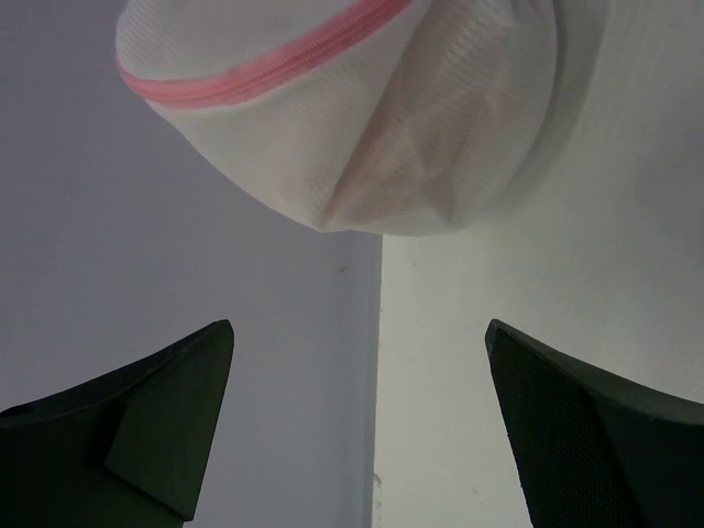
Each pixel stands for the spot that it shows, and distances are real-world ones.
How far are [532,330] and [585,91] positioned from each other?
0.114m

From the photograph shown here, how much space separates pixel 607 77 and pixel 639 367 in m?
0.117

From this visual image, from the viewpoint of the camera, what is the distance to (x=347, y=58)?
0.418ft

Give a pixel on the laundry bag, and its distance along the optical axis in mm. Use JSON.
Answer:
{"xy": [362, 111], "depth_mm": 142}

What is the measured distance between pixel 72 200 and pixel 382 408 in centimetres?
28.5

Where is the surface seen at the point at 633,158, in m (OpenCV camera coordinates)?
(0.102, -0.042, 0.160)

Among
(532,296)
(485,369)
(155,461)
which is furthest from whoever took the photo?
(485,369)

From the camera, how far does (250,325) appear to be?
0.314 m

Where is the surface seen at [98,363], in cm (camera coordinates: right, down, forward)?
(-16.0, 5.6, 26.1)

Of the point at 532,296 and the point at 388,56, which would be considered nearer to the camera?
the point at 388,56

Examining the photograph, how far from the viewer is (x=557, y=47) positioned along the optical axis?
0.171m

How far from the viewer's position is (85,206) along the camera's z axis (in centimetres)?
22.1

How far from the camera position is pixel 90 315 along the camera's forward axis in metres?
0.246

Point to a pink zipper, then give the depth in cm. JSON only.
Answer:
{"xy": [252, 76], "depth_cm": 13.0}

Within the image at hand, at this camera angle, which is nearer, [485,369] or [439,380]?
[485,369]

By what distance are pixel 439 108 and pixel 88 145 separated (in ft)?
0.568

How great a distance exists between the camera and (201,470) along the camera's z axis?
0.121 m

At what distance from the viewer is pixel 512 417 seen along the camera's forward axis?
0.413 feet

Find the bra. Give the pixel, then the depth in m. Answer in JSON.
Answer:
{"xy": [440, 143], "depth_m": 0.159}

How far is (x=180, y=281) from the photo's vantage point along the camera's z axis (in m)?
0.269
